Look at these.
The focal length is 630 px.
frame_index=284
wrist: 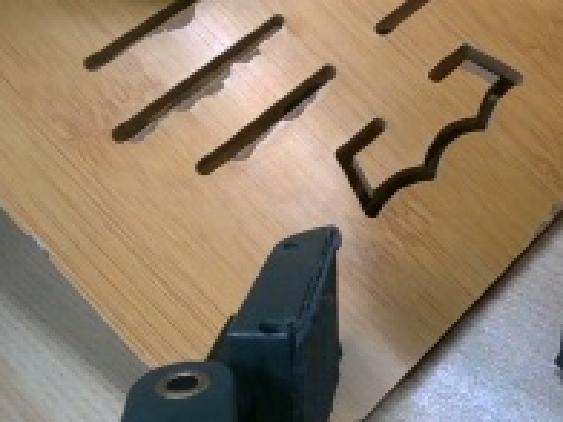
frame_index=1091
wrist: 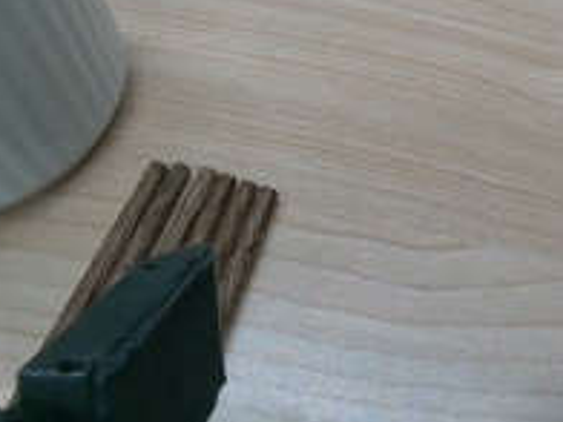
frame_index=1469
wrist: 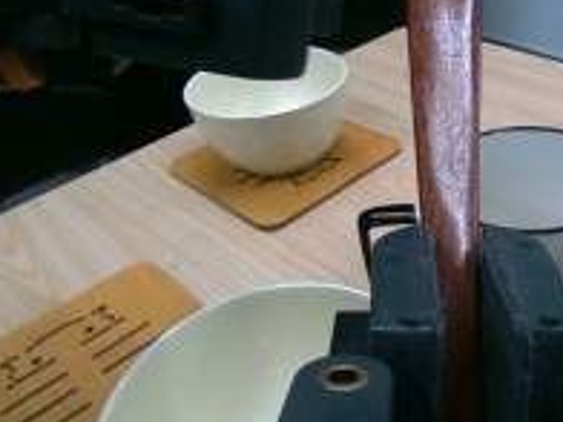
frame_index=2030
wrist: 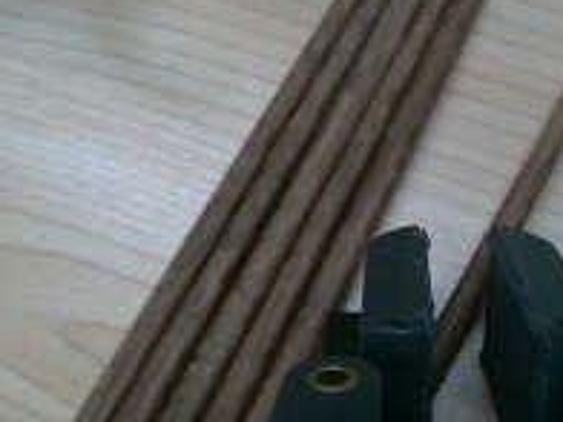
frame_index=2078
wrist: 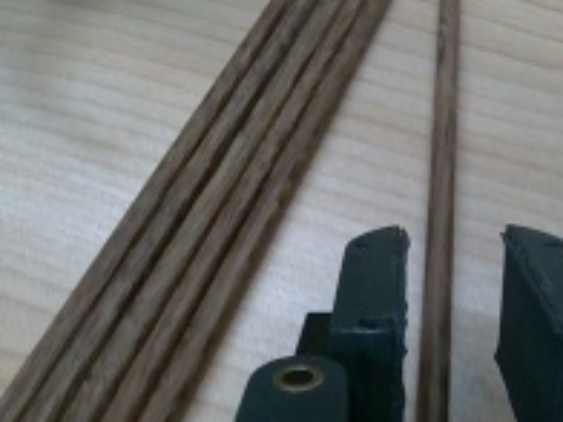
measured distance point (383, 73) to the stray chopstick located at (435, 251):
4.9 cm
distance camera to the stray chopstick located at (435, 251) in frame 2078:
12.7 cm
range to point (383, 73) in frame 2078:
15.2 cm
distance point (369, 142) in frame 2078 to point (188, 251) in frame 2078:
4.7 cm
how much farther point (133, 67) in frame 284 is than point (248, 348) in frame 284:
5.4 cm
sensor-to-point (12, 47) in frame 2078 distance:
17.4 cm
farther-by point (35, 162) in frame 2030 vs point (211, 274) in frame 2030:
2.2 cm
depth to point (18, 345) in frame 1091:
14.3 cm
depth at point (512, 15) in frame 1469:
177.0 cm
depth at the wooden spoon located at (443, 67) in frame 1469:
9.7 cm
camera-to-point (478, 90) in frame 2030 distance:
12.7 cm
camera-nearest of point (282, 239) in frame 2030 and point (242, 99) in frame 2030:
point (282, 239) in frame 2030
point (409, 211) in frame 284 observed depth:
10.3 cm
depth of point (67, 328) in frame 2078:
13.1 cm
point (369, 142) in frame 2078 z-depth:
14.4 cm
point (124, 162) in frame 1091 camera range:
16.8 cm
